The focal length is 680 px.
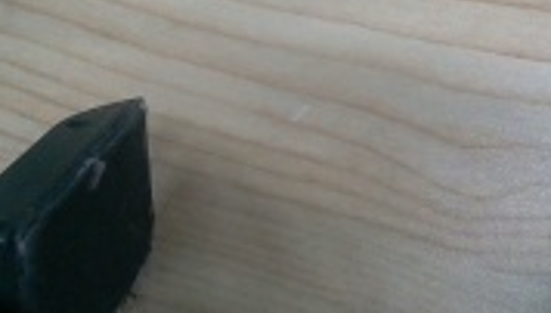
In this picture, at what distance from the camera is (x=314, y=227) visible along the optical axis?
0.105 meters

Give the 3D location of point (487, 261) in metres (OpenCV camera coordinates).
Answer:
(0.032, 0.016, 0.101)

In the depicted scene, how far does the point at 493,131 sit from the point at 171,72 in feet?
0.184

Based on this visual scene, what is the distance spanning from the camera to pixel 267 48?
0.119m

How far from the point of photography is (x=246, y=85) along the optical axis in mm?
116

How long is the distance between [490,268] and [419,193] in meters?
0.016

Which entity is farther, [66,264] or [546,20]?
[546,20]

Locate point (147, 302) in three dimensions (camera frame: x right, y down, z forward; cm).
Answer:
(-1.9, 2.1, 10.3)

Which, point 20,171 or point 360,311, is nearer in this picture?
point 20,171

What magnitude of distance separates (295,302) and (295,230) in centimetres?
1.1

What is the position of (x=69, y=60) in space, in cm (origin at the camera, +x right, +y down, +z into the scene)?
(-3.6, -1.7, 12.2)

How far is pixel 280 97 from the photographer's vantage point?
0.115 m

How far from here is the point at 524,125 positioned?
10.9 centimetres

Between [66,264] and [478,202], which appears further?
[478,202]

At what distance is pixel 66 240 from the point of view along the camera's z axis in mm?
69

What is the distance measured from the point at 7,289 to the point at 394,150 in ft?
0.212

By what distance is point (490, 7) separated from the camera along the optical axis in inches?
4.68

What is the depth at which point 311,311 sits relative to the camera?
100mm

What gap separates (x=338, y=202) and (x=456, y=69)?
32 mm

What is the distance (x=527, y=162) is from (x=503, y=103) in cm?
1.1

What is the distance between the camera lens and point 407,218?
104mm
